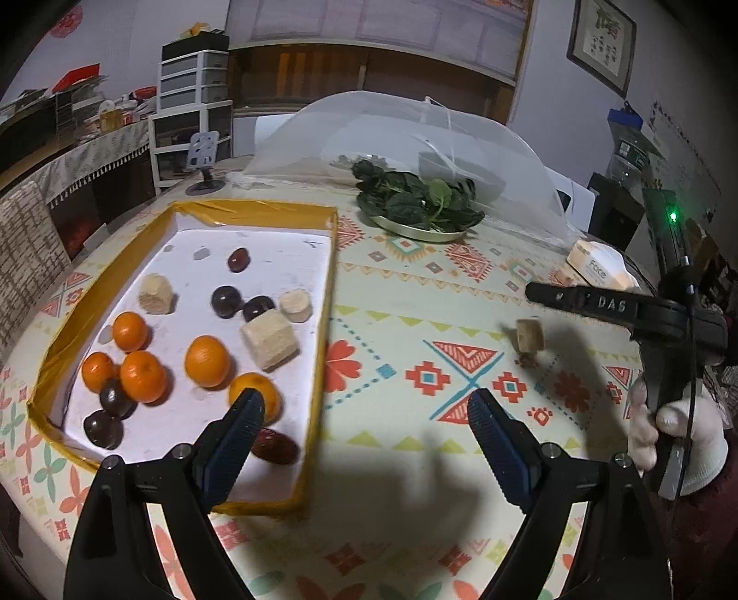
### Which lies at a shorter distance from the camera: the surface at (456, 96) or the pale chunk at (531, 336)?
pale chunk at (531, 336)

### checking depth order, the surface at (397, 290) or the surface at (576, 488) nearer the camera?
surface at (576, 488)

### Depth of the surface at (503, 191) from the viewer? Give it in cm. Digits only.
46.5

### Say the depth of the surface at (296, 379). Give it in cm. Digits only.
19.9

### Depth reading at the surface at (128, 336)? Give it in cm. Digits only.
16.9

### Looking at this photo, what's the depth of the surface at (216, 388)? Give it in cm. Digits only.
18.0

